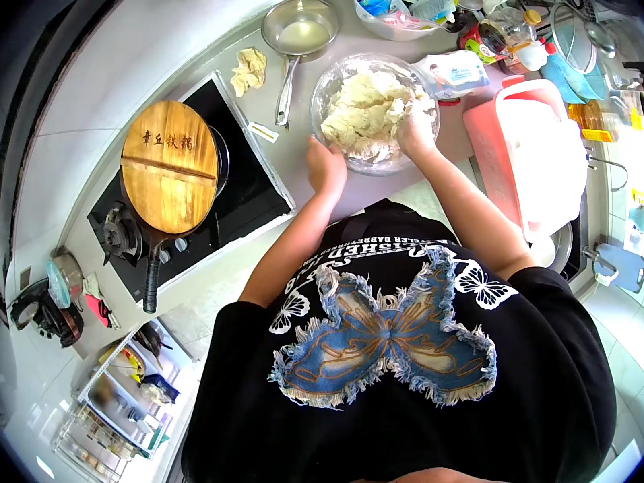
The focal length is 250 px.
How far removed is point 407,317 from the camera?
0.19 m

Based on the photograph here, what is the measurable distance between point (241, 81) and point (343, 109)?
27.3 cm

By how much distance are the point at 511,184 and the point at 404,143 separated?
28.0cm

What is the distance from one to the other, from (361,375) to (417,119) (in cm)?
37.9

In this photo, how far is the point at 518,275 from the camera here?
222 mm

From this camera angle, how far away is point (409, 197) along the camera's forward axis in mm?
1411

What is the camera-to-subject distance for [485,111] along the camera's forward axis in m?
0.38

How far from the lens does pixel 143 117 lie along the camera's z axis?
40.9cm

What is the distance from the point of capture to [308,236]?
1.258ft

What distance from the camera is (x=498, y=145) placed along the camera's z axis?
0.39 m

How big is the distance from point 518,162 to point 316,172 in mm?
421

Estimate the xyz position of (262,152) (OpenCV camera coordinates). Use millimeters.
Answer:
(-153, -224, 586)

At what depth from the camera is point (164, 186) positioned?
473 mm

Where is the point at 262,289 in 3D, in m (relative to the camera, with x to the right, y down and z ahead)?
(-0.087, 0.070, 0.352)

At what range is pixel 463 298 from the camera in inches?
6.89

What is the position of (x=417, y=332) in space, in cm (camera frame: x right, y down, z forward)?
(7.6, 7.3, 17.7)

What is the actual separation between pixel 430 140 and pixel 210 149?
0.41m
